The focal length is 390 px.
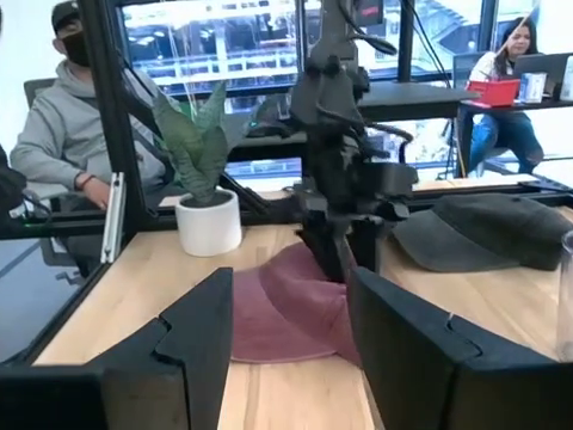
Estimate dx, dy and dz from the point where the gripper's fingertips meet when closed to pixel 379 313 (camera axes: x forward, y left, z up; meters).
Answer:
(-0.025, -0.017, -0.002)

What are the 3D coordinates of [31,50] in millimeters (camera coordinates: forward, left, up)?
(2483, 1722, 1110)

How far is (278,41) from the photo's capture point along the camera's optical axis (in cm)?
274.5

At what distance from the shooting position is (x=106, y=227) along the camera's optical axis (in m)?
0.58

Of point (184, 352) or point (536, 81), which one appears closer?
point (184, 352)

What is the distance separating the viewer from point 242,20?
8.862 feet

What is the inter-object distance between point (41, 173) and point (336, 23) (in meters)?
1.14

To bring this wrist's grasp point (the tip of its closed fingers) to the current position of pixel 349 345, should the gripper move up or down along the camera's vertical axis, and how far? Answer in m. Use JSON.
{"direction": "down", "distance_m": 0.099}

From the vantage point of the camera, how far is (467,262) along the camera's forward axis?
49.1cm

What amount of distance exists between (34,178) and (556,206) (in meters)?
1.38

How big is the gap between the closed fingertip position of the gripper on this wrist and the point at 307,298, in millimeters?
265

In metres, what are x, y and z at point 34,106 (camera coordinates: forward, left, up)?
(1.269, 0.870, 0.373)

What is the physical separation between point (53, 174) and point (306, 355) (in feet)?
3.91

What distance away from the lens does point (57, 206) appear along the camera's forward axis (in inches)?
47.09

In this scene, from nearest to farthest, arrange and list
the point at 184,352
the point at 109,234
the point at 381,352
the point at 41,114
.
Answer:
the point at 184,352 < the point at 381,352 < the point at 109,234 < the point at 41,114

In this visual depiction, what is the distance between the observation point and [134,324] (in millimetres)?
423

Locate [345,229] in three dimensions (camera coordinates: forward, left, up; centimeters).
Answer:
(41.7, -6.2, -1.6)

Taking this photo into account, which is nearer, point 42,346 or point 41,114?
point 42,346

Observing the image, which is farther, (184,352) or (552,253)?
(552,253)

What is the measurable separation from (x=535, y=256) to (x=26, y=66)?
9.902 feet

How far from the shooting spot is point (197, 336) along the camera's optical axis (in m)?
0.07

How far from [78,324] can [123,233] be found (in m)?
0.24

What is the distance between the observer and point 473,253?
49.4 cm

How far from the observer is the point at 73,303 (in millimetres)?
460

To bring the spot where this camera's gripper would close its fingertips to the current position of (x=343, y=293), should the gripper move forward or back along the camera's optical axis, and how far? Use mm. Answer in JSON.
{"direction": "forward", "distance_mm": 259}

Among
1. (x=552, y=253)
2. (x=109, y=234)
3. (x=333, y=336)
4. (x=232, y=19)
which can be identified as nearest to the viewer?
(x=333, y=336)

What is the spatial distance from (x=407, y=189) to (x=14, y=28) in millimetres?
2981
